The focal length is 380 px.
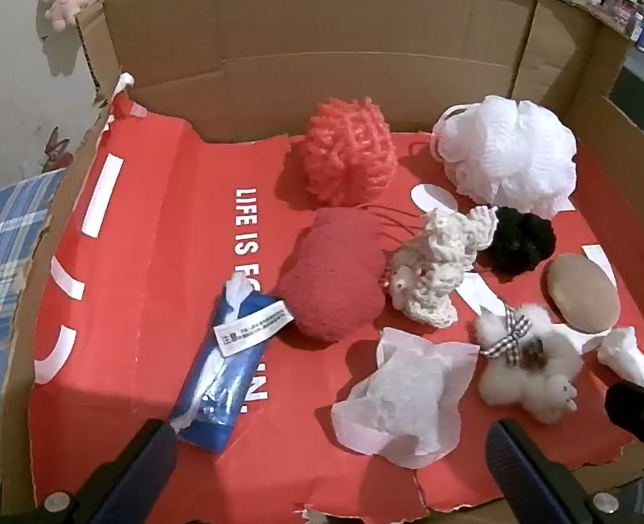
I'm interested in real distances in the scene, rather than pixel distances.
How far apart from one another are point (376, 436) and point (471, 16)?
262mm

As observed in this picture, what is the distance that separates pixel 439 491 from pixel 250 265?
0.476 ft

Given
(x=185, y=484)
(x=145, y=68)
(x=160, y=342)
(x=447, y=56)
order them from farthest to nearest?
(x=447, y=56)
(x=145, y=68)
(x=160, y=342)
(x=185, y=484)

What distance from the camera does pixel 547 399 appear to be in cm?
14.2

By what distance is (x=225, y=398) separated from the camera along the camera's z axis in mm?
145

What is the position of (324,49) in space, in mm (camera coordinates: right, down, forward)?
(1, -142, 227)

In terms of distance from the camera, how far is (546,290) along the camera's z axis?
19.8 cm

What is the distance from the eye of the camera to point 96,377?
13.9 centimetres

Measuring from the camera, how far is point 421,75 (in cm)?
24.7

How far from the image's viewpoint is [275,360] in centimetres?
16.9

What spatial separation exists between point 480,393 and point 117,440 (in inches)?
6.32

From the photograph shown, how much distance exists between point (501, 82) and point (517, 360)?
215mm

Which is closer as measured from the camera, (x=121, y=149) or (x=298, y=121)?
(x=121, y=149)

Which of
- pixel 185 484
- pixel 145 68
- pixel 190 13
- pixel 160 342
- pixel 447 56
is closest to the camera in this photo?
pixel 185 484

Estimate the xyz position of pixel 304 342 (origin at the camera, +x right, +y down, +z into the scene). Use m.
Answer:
(-0.008, 0.037, 0.175)

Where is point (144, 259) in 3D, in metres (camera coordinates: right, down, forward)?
(-0.091, -0.003, 0.181)

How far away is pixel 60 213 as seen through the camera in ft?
0.48

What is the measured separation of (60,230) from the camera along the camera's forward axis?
14.4cm

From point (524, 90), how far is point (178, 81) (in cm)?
25.6

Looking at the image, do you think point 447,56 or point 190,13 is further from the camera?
point 447,56

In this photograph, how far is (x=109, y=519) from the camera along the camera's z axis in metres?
0.06

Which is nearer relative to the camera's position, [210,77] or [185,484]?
[185,484]

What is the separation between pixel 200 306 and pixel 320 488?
4.18 inches
